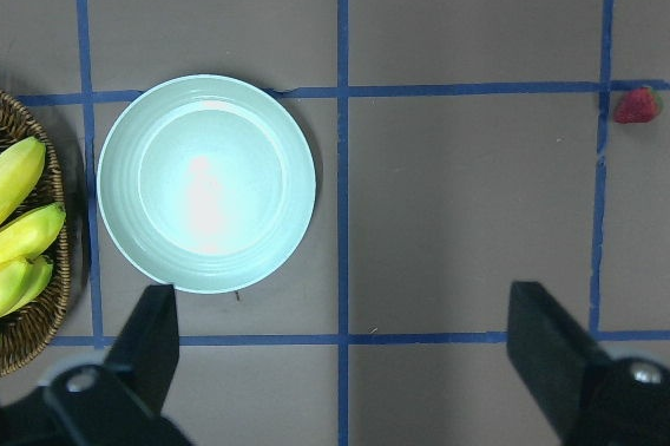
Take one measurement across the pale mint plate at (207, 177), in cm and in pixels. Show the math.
Real size ≈ 19.6 cm
Opposite edges: (103, 149), (309, 218)
Size in pixels = sqrt((309 - 103)^2 + (218 - 149)^2) = 217 px
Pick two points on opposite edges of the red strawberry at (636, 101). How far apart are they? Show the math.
Real size ≈ 2.9 cm
Opposite edges: (636, 89), (638, 122)
Size in pixels = sqrt((638 - 636)^2 + (122 - 89)^2) = 33 px
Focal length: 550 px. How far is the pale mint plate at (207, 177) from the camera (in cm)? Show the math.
Depth = focal length * real size / size in pixels = 550 * 19.6 / 217 = 49.7 cm
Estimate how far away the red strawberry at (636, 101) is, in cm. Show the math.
Depth = focal length * real size / size in pixels = 550 * 2.9 / 33 = 48.3 cm
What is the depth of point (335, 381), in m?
0.537
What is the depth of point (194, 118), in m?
0.509
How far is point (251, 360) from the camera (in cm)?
53.7
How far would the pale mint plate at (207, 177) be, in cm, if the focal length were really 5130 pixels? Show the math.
Depth = focal length * real size / size in pixels = 5130 * 19.6 / 217 = 463.4 cm
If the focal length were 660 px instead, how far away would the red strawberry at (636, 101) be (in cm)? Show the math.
Depth = focal length * real size / size in pixels = 660 * 2.9 / 33 = 58.0 cm
